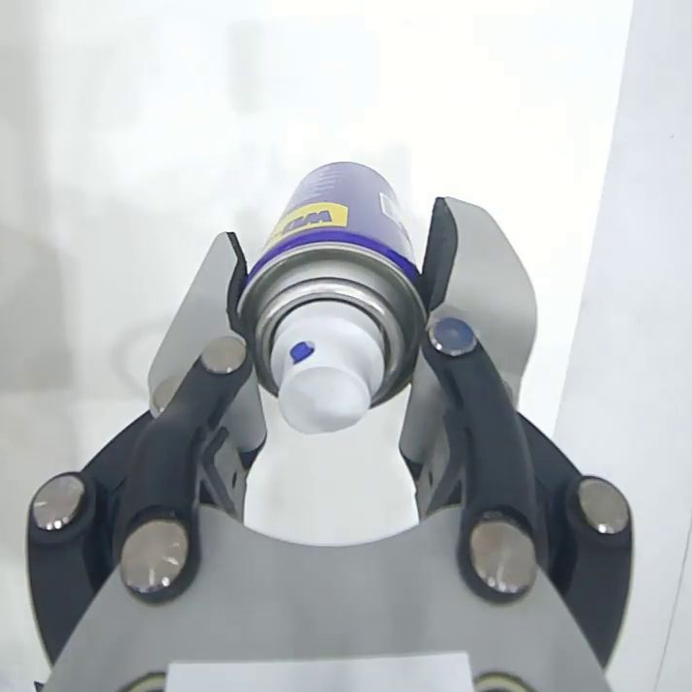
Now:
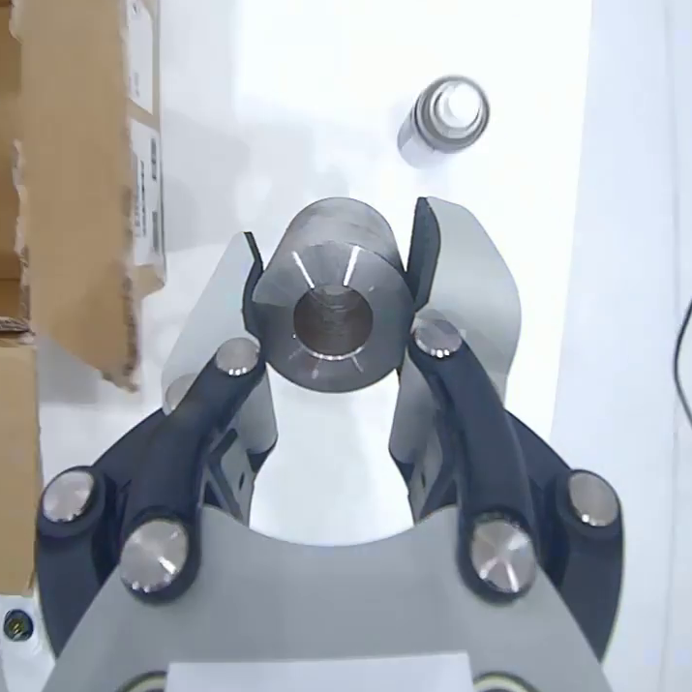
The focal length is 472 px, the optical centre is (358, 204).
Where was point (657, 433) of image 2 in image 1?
[680, 464]
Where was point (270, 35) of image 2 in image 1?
[98, 91]
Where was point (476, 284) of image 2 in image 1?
moved
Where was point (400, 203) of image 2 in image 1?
hidden
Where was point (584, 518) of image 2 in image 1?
on the gripper
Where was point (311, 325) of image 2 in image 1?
moved
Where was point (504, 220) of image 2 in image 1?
hidden
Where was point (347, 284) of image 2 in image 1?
moved
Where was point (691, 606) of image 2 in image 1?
out of view
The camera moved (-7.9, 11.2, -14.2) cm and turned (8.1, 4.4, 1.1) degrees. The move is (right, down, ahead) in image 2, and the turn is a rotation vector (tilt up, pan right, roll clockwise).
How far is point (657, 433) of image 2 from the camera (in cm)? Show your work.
Same point in image 1: (680, 464)
Lens distortion: too large to triangulate
Depth: about 95.1 cm
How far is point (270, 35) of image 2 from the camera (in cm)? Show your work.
Same point in image 1: (98, 91)
Lens distortion: small
Without the rotation = (98, 91) rotated by (-8.1, -4.4, -1.1) degrees = (54, 162)
Parallax in x = 54 - 270 = -216 px
Pixels from centre = 54 - 358 = -304 px
Depth = (focal length * move right - pixels from centre * move ahead) / parallax = (472 * (-7.9) - (-304) * (-14.2)) / (-216) = (-3728.8 - 4316.8) / (-216) = -8045.6 / (-216) = 37.2 cm
